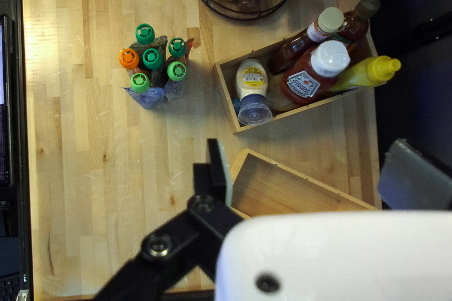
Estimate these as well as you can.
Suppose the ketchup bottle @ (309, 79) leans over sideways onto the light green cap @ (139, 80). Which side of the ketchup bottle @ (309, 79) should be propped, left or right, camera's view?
left

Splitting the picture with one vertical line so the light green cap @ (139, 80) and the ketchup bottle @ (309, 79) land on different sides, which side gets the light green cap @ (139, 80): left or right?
left

